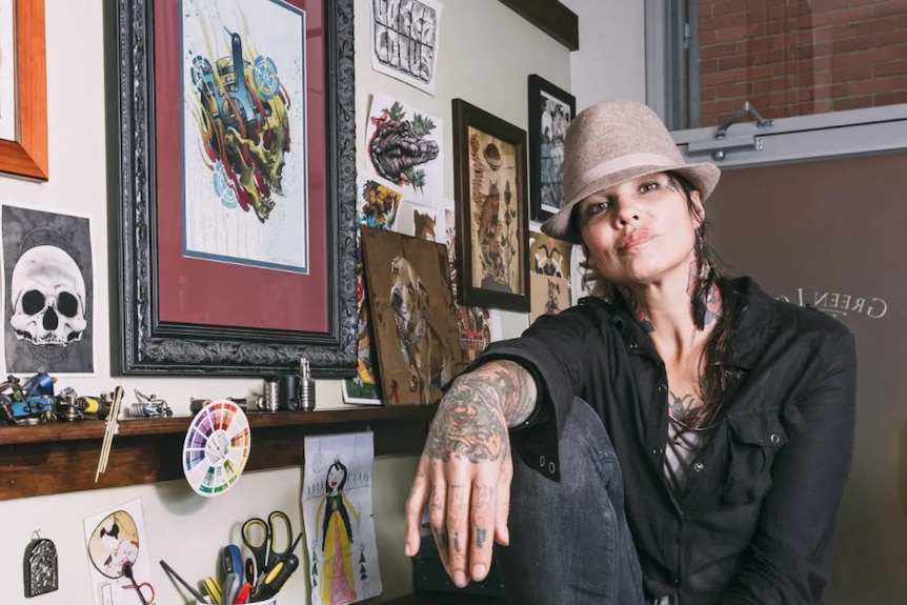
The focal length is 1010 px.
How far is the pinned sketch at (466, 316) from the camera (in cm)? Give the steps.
Edge pixels: (448, 198), (475, 358)
Real size across the view ≈ 37.6 cm
Size in pixels = √((475 − 448)² + (358 − 198)²) = 162 px
Depth = focal length × real size / size in pixels = 1010 × 37.6 / 162 = 234.4 cm
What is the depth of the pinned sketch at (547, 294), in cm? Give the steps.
Edge pixels: (533, 272), (533, 322)
Real size across the view ≈ 13.9 cm
Size in pixels = 322 − 272 = 50 px
Depth = focal length × real size / size in pixels = 1010 × 13.9 / 50 = 280.8 cm
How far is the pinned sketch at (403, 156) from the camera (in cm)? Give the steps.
Edge pixels: (370, 94), (434, 204)
Real size across the view ≈ 27.2 cm
Size in pixels = √((434 − 370)² + (204 − 94)²) = 127 px
Depth = focal length × real size / size in pixels = 1010 × 27.2 / 127 = 216.3 cm
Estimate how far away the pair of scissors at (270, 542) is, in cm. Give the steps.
Edge pixels: (250, 518), (269, 570)
Real size across the view ≈ 9.6 cm
Size in pixels = √((269 − 250)² + (570 − 518)²) = 55 px
Depth = focal length × real size / size in pixels = 1010 × 9.6 / 55 = 176.3 cm
